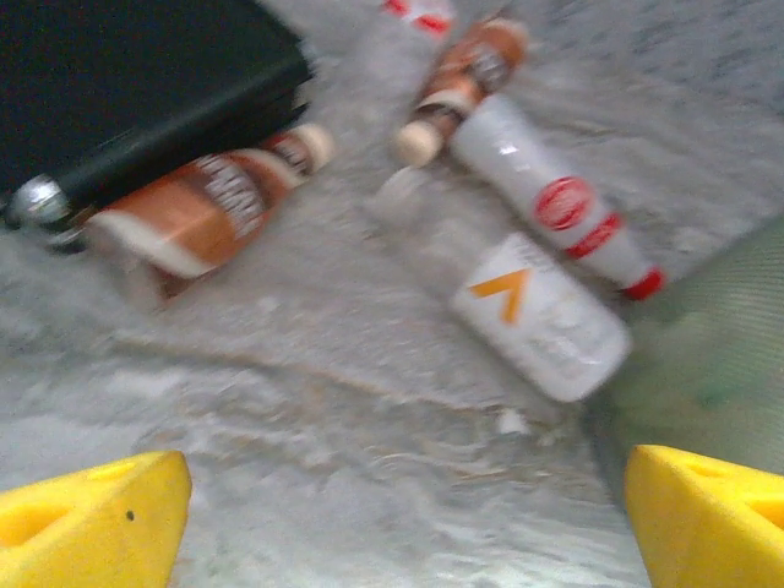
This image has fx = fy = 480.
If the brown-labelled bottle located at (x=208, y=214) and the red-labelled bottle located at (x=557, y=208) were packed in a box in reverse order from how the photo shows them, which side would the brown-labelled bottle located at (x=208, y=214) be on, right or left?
right
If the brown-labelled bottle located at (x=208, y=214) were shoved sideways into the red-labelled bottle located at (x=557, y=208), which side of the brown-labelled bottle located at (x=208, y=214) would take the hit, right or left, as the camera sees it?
right
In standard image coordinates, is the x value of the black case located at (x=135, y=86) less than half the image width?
yes
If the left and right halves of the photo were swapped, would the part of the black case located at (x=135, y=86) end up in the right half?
yes
